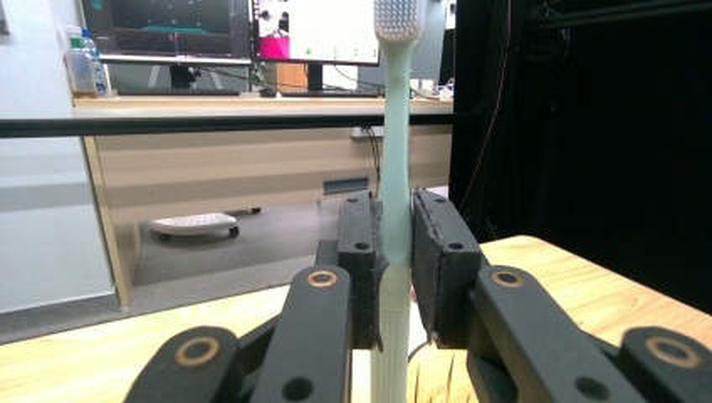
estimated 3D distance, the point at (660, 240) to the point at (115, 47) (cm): 193.7
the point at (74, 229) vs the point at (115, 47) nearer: point at (74, 229)
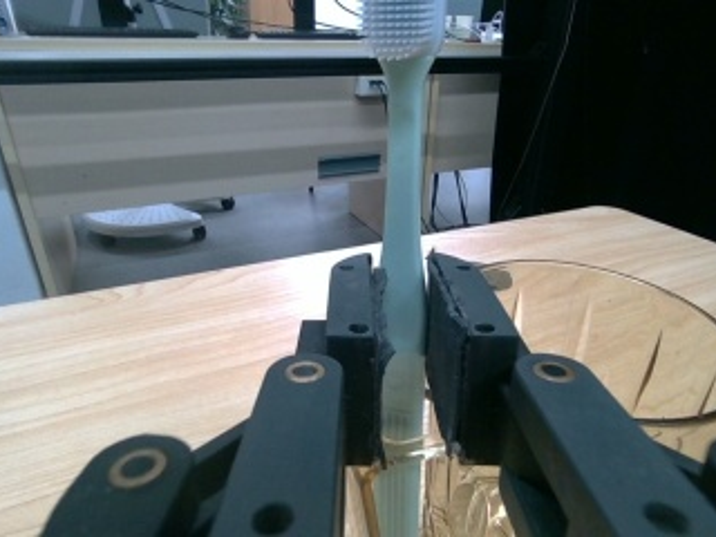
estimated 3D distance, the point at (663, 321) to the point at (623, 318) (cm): 1.2
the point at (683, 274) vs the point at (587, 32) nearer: point at (683, 274)
